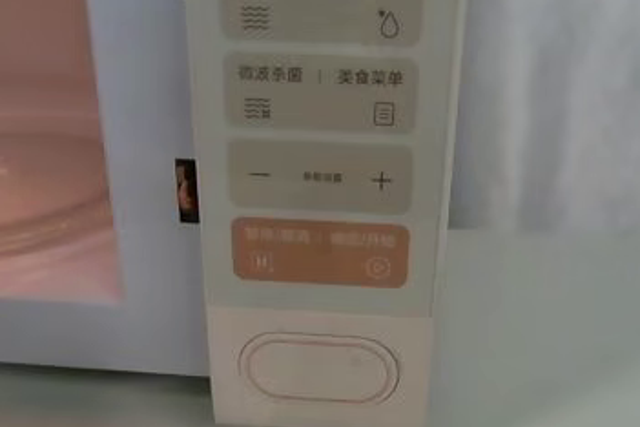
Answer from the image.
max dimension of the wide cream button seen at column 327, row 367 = 57 mm
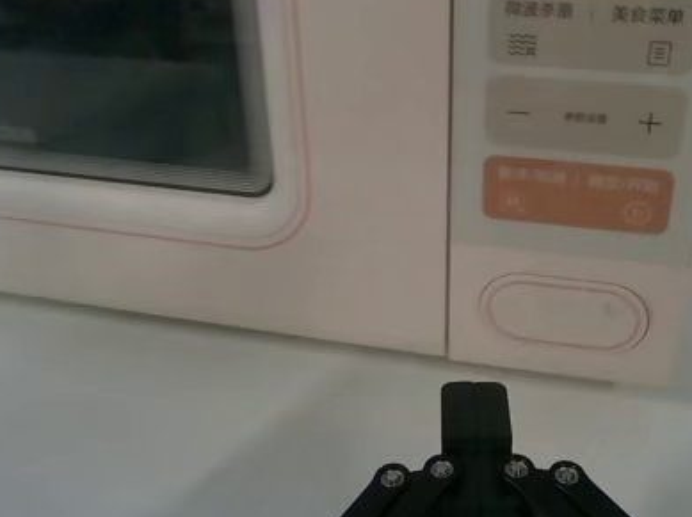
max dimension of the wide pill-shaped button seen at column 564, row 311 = 57 mm
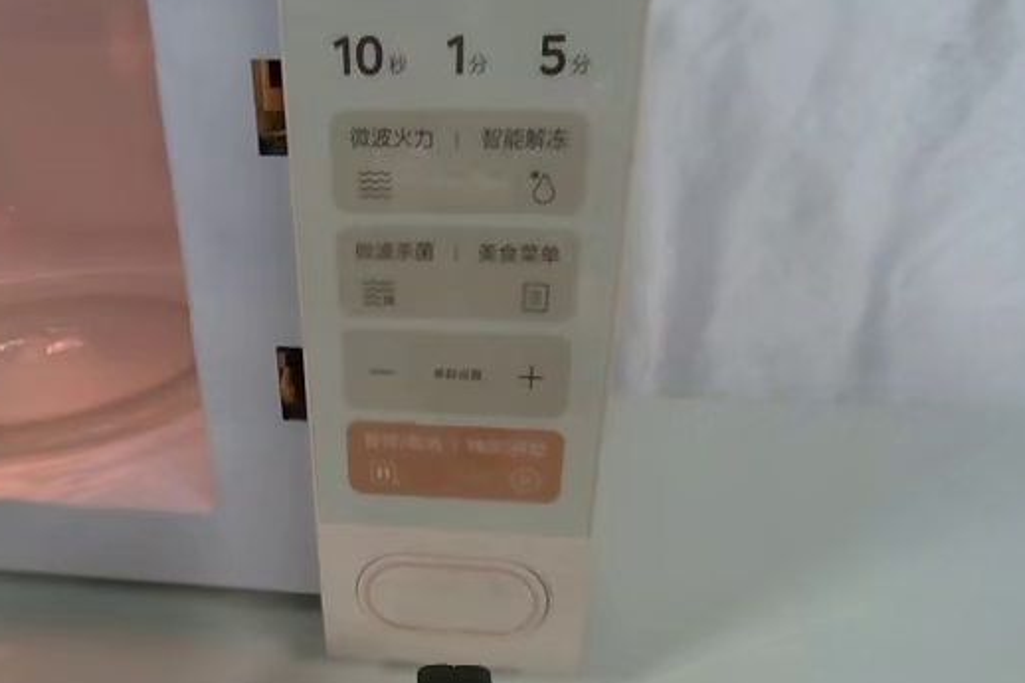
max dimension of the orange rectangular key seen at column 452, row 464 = 59 mm
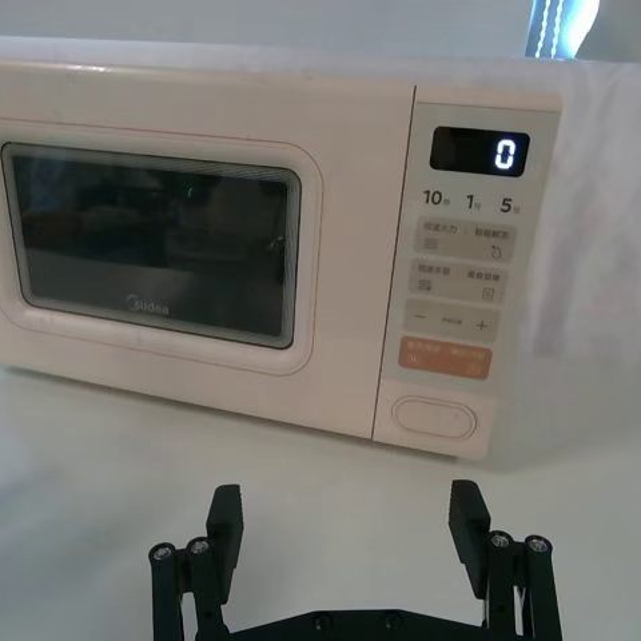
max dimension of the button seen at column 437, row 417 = 57 mm
